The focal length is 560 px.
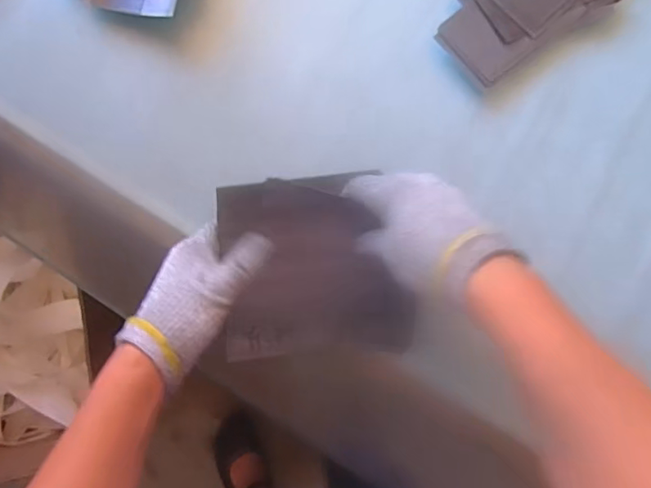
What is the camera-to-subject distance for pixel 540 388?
341 mm

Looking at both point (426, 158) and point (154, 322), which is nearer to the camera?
point (154, 322)

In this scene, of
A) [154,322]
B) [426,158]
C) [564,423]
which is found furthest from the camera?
[426,158]

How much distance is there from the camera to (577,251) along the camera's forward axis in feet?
1.733

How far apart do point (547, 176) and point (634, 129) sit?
0.097 m

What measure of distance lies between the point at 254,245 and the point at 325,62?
213mm

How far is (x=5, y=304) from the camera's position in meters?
0.854

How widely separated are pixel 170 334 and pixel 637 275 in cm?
40.1

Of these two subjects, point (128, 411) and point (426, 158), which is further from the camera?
point (426, 158)

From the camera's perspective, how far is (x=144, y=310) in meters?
0.388

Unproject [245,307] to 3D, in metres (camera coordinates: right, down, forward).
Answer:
(-0.066, 0.050, 0.448)

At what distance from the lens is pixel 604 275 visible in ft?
1.727

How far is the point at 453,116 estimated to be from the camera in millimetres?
525

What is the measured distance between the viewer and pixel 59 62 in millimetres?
495

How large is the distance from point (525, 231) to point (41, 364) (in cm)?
77.1

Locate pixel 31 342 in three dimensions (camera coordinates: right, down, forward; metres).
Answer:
(-0.490, 0.163, 0.881)

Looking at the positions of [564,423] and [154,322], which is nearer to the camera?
[564,423]

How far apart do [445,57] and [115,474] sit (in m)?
0.435

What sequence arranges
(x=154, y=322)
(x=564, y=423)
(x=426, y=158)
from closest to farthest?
(x=564, y=423) < (x=154, y=322) < (x=426, y=158)

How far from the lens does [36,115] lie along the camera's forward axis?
484 millimetres

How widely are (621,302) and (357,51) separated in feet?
1.031

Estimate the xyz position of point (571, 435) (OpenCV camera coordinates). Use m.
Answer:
(0.126, 0.099, 0.330)

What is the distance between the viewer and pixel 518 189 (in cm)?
53.4
